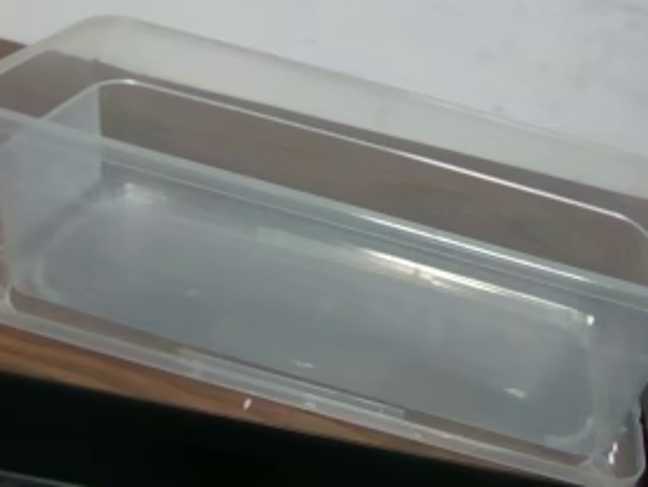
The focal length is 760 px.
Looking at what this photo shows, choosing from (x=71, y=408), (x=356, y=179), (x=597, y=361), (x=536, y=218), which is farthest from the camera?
(x=356, y=179)

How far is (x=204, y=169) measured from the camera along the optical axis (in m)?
0.30

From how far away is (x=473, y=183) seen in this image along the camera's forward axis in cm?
41.0

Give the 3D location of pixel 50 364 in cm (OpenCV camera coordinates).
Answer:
(-11.8, 5.2, 34.1)

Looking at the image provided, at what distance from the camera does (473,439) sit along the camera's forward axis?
0.34 meters

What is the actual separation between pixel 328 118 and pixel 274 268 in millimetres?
129

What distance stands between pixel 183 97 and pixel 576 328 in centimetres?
25.0

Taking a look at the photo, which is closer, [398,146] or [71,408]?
[71,408]

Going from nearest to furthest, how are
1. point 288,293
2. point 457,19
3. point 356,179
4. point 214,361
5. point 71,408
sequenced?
point 71,408 → point 288,293 → point 214,361 → point 356,179 → point 457,19

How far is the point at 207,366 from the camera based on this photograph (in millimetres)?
351

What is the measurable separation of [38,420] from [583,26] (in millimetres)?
453

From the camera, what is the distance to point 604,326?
0.946 ft

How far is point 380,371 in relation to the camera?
337 mm

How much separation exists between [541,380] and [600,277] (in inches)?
2.43

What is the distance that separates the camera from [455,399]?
1.092ft

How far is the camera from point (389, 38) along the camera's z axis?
0.58 m

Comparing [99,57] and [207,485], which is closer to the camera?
[207,485]

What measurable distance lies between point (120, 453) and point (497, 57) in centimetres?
41.6

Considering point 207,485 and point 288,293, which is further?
point 288,293

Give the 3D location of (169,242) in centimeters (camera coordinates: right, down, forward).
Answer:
(-6.4, 0.0, 32.9)

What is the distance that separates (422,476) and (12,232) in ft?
0.69

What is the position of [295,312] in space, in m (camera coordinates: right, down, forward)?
(-0.011, 0.030, 0.333)

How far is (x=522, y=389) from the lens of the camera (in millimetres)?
322
